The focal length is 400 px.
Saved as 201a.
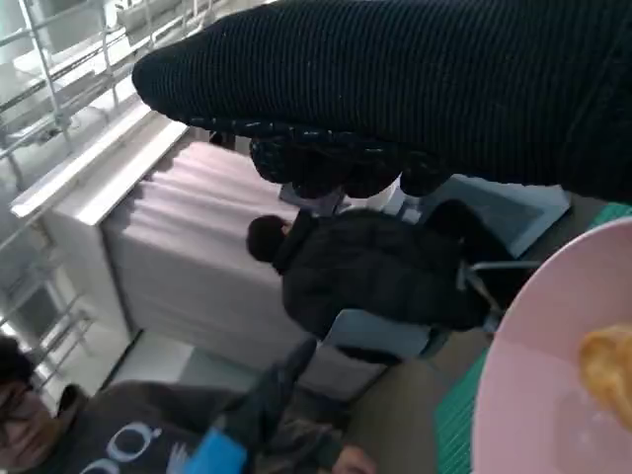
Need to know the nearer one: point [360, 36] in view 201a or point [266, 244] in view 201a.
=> Point [360, 36] in view 201a is nearer.
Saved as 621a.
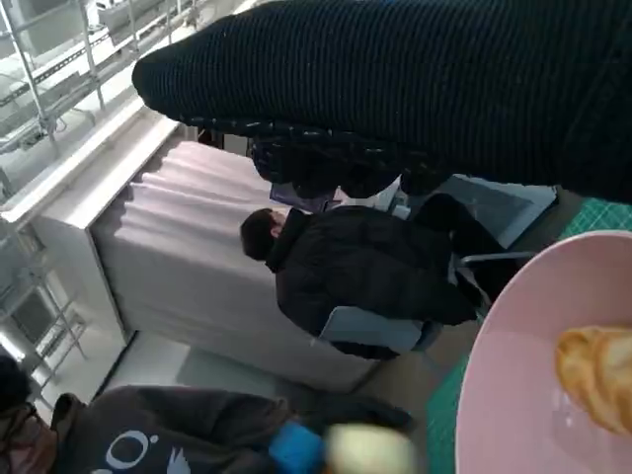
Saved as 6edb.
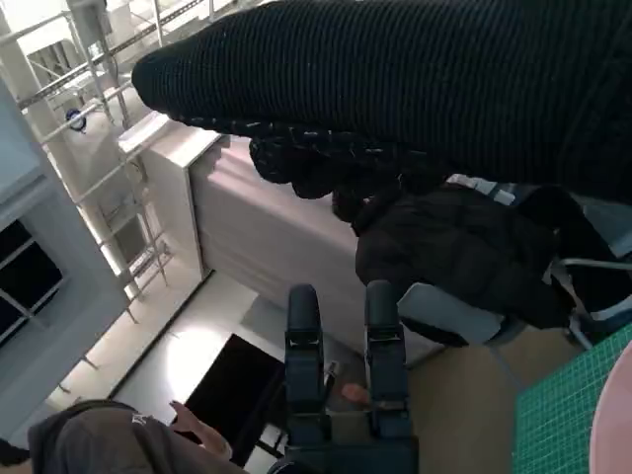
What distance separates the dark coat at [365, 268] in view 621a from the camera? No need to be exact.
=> 1180 millimetres.
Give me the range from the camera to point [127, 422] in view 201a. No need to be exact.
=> 687 millimetres or so.
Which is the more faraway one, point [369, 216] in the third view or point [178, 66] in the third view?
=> Looks like point [369, 216] in the third view.
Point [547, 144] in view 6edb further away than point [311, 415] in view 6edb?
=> No
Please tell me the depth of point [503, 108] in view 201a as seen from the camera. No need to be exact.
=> Its depth is about 61 millimetres.
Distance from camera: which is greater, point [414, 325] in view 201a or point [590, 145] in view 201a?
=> Point [414, 325] in view 201a, by depth.
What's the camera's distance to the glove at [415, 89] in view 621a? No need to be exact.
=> The glove at [415, 89] in view 621a sits about 68 millimetres away.
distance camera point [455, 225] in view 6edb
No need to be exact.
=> 1060 millimetres or so.
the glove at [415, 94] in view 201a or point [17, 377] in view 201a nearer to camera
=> It looks like the glove at [415, 94] in view 201a is nearer.
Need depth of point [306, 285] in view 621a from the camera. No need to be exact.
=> Looks like 1231 millimetres.
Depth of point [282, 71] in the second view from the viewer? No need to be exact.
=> I'd estimate 75 millimetres.
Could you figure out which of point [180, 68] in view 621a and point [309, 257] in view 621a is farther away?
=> Looks like point [309, 257] in view 621a.
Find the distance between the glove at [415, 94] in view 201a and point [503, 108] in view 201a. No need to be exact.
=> Looks like 14 millimetres.
